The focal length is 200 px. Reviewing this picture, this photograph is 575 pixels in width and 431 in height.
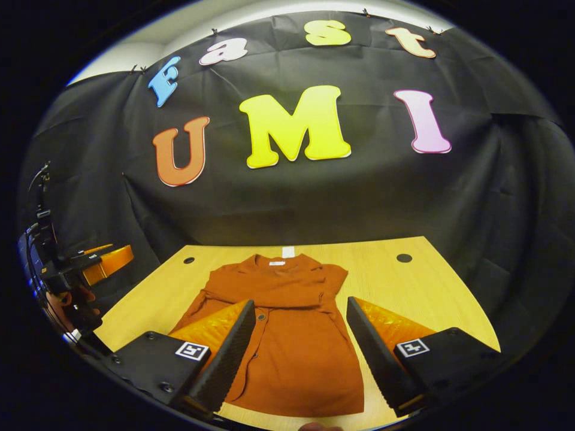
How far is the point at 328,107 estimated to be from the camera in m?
0.56

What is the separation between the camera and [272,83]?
56.9 cm

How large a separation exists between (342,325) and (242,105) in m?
0.84

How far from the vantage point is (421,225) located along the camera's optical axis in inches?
25.51

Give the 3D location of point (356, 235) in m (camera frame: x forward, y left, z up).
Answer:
(0.710, -0.265, -0.088)

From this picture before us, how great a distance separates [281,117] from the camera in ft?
1.98

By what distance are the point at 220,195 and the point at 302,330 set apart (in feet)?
1.97

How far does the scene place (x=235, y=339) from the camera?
88mm

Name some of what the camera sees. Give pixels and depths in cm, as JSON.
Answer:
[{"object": "wooden table", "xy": [430, 299], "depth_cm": 33.6}, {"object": "small white tag", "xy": [288, 252], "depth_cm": 71.6}]

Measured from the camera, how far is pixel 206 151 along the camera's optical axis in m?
0.68

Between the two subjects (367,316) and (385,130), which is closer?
(367,316)

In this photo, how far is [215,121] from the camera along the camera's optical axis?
0.64 metres

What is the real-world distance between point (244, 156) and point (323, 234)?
0.45 m

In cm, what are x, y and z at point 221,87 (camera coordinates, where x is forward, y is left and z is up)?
(59.3, 28.5, 60.2)

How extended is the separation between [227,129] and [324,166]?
15.95 inches

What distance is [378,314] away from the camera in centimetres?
10.2

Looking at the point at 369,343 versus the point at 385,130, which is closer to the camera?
the point at 369,343

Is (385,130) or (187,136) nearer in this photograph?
(385,130)
